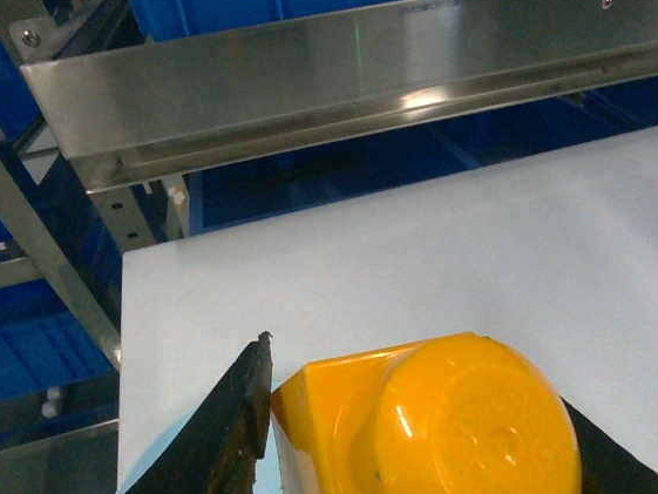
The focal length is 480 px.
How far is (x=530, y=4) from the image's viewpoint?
14.55 inches

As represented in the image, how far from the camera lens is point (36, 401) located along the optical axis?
1.018m

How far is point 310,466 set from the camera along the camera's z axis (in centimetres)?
7.6

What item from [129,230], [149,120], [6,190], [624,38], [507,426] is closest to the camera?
[507,426]

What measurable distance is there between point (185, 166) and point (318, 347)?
18.2 centimetres

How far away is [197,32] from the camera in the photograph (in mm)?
329

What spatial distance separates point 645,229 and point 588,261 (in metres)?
0.074

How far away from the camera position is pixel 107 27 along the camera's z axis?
17.72 inches

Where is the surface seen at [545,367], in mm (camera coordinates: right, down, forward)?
(156, 88, 342)

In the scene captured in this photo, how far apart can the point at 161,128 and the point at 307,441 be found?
32.5 cm

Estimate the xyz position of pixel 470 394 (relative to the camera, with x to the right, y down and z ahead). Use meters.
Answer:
(0.018, 0.019, 0.062)

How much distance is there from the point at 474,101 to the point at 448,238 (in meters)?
0.125

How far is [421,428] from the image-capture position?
0.061 meters

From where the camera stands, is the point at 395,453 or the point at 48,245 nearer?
the point at 395,453

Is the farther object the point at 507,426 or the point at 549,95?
the point at 549,95

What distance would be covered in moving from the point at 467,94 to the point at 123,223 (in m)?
0.424

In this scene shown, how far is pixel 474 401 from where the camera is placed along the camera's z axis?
0.201 feet

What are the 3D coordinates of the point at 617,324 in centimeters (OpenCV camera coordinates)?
(22.0, 5.9, 36.3)

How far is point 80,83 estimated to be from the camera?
324 millimetres

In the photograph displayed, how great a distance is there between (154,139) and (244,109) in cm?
7.2

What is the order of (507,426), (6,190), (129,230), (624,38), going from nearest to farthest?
(507,426) < (624,38) < (6,190) < (129,230)

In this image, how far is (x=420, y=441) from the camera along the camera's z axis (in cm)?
6.0

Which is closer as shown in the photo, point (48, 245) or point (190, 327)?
point (190, 327)
